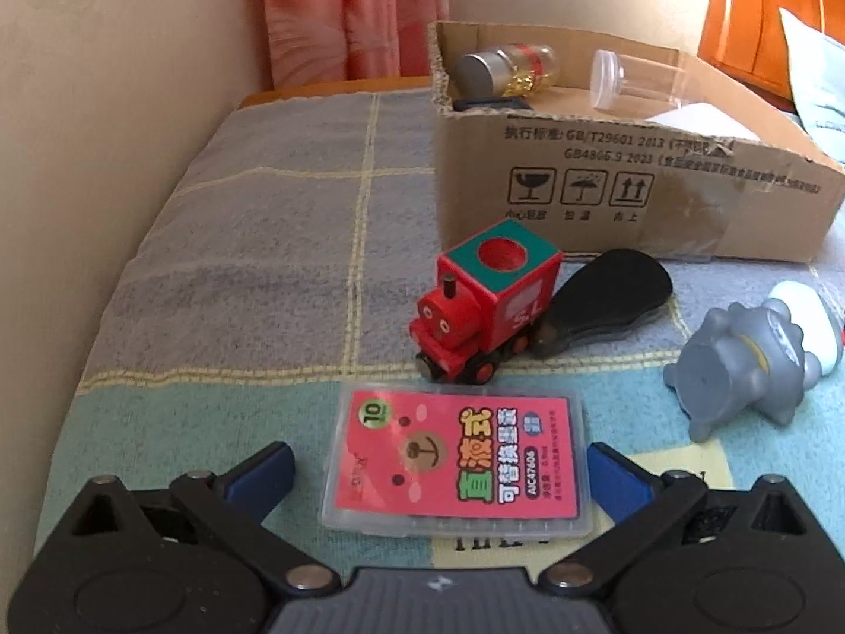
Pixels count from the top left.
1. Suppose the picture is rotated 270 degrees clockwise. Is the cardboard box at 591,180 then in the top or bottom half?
top
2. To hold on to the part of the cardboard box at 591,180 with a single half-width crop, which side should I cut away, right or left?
left
